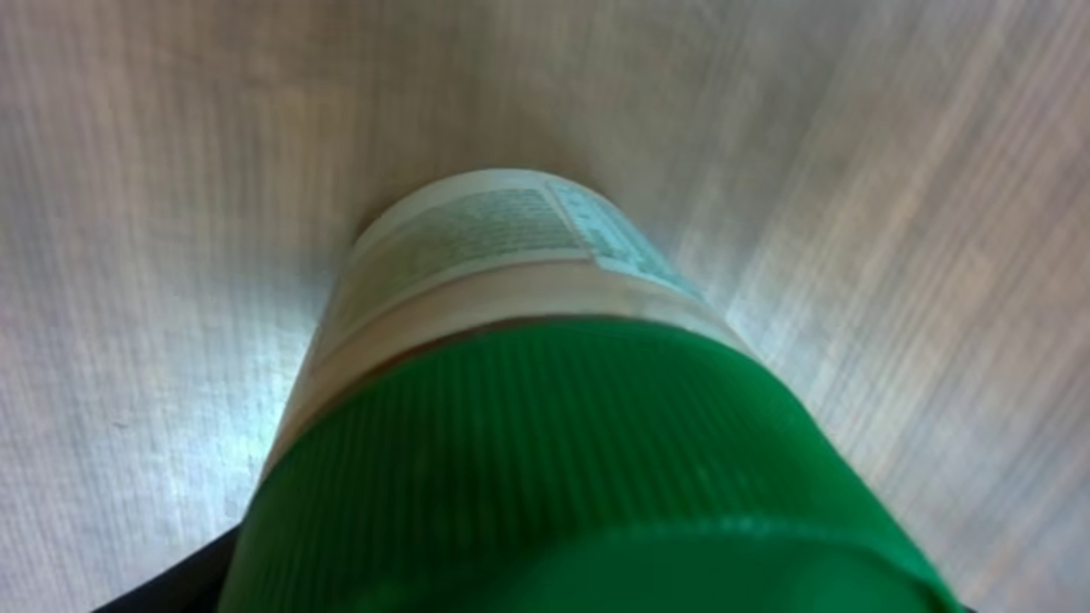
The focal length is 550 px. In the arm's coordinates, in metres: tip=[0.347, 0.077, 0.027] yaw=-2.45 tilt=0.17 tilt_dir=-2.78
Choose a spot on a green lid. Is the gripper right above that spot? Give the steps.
Green lid: at (576, 465)
Spot straight below the gripper: (513, 376)
Offset right in the image ≈ -0.002 m
Offset up in the image ≈ 0.040 m, after correcting for the viewing angle (in raw pixels, the point is below the landing spot)
Image right, in the arm's axes = (cos(yaw), sin(yaw)) = (cos(-2.45), sin(-2.45)) = (-0.770, -0.638)
Image up, in the arm's axes = (-sin(yaw), cos(yaw)) = (0.638, -0.770)
Move = offset right × image right + offset up × image up = -0.002 × (-0.770, -0.638) + 0.040 × (0.638, -0.770) = (0.027, -0.030) m
Target = tip + move = (0.347, 0.077) + (0.027, -0.030) = (0.374, 0.047) m
Distance to move = √(0.027² + (-0.030)²) = 0.040 m
Lined up (within 0.02 m)? 0.040 ≥ 0.02, so no
